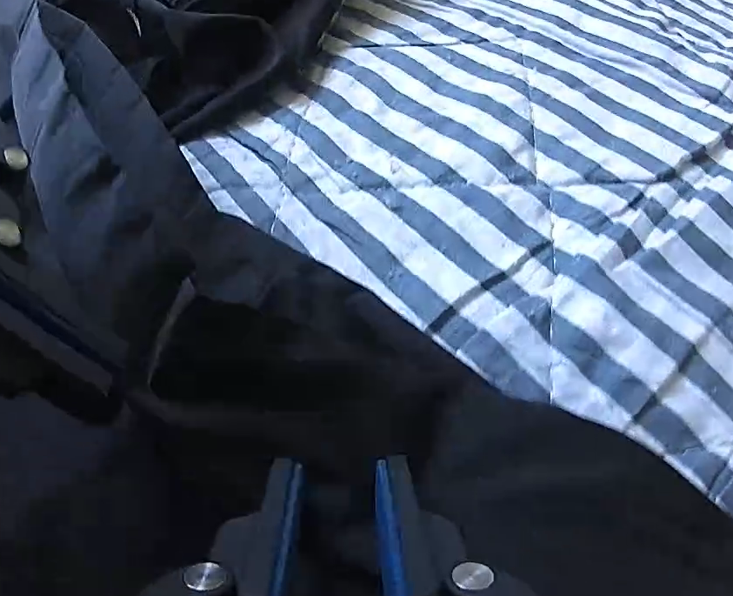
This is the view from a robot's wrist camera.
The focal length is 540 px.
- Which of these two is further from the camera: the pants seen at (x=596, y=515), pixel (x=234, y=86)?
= pixel (x=234, y=86)
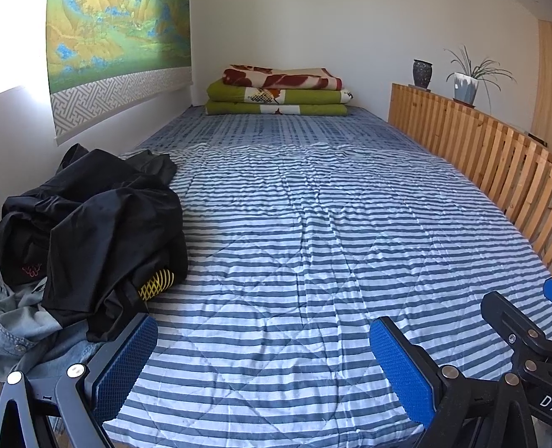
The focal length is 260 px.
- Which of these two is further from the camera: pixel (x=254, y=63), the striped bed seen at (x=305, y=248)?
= pixel (x=254, y=63)
